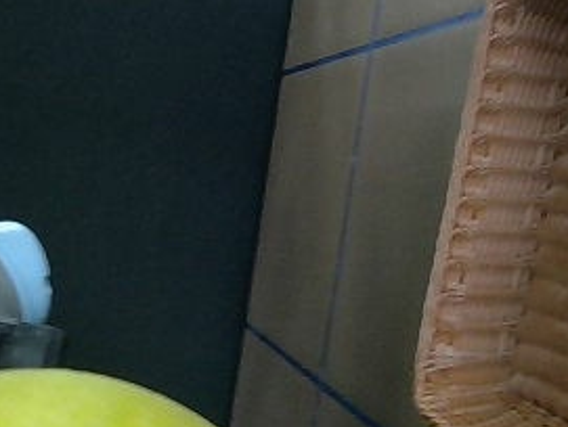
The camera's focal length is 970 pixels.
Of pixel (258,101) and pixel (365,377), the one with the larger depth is pixel (258,101).
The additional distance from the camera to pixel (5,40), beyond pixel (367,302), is 38 cm.
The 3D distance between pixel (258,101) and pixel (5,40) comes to 39 cm.
